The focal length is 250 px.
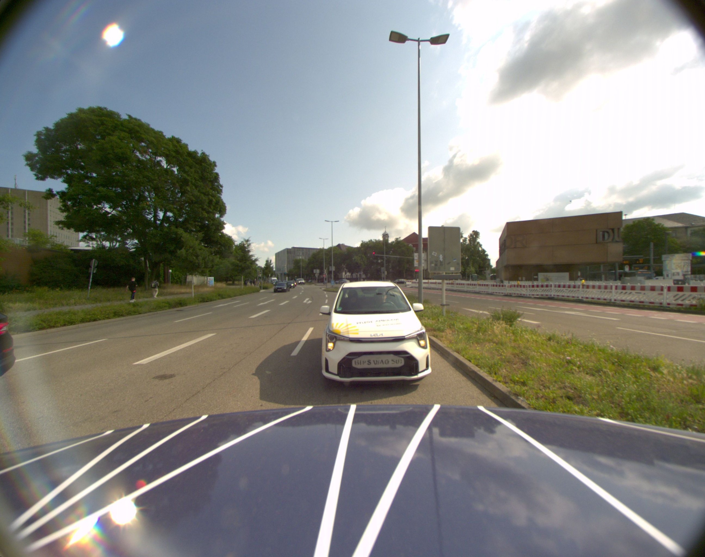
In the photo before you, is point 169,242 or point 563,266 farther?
point 563,266

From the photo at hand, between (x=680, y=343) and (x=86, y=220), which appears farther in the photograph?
(x=86, y=220)

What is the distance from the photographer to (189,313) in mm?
14138

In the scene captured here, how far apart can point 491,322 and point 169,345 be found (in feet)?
31.2

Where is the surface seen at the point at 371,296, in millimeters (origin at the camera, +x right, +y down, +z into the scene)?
(316, 276, 4567)

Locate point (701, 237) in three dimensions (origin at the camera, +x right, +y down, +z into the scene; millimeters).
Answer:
(96783, -12262, 68944)

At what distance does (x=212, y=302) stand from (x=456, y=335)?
63.0ft

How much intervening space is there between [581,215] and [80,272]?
52.7m

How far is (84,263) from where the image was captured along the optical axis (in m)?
30.5

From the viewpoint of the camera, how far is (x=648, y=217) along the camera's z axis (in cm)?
7784

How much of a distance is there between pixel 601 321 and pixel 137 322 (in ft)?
63.1

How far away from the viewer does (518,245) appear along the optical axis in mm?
26619

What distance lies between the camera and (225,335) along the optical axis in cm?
797

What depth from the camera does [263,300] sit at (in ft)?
70.5

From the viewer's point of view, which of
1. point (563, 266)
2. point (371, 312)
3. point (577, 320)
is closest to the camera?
point (371, 312)

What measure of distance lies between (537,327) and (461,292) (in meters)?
20.5

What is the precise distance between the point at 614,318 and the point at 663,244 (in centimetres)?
10207

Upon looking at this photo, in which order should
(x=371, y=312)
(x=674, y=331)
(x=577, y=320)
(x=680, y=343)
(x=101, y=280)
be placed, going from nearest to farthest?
(x=371, y=312)
(x=680, y=343)
(x=674, y=331)
(x=577, y=320)
(x=101, y=280)

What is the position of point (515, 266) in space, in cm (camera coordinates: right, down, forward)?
(1885, -175, 2882)

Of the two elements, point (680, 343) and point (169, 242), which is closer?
point (680, 343)

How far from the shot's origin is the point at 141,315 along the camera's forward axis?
1251 cm

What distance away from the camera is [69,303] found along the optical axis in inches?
623

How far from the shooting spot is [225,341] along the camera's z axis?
7.22 m
